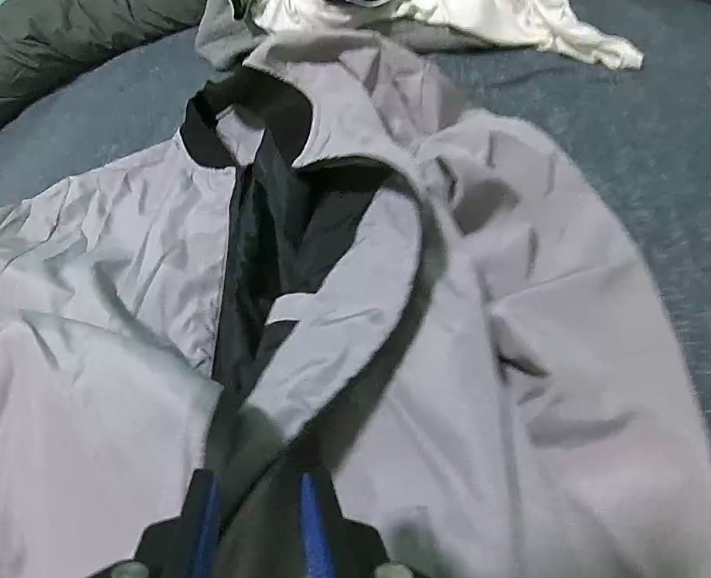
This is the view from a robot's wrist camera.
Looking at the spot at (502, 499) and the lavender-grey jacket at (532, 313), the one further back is the lavender-grey jacket at (532, 313).
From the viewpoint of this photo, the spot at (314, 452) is 17.0 cm away.
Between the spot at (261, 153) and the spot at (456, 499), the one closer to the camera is the spot at (456, 499).
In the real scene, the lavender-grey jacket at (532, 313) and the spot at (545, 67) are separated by 30.6 cm, point to point.
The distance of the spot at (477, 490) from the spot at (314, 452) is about 6.3 cm.
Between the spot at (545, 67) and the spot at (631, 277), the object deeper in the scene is the spot at (545, 67).
